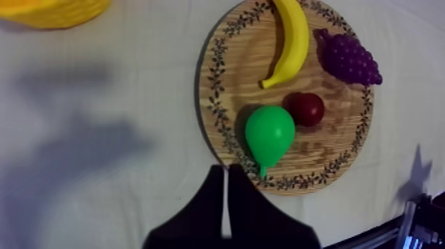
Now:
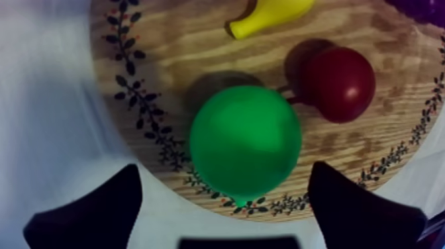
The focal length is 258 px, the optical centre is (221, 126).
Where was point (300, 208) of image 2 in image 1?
[292, 186]
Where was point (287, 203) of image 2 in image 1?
[285, 182]
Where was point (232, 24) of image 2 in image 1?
[262, 80]
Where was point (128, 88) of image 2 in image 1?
[214, 104]
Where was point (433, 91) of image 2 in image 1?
[361, 120]
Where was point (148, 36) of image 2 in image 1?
[226, 81]
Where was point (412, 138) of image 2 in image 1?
[352, 148]
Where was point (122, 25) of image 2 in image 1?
[216, 73]
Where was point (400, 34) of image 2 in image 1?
[338, 90]
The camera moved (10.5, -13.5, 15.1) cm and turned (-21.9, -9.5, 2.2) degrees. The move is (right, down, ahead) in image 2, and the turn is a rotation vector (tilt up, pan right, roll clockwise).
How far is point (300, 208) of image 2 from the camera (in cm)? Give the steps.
Match in image 1: (292, 186)
Lens distortion: too large to triangulate
Depth by eye ~ 22.6 cm
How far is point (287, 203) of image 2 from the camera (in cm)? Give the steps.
Match in image 1: (285, 182)
Lens distortion: too large to triangulate
Depth by eye ~ 22.2 cm
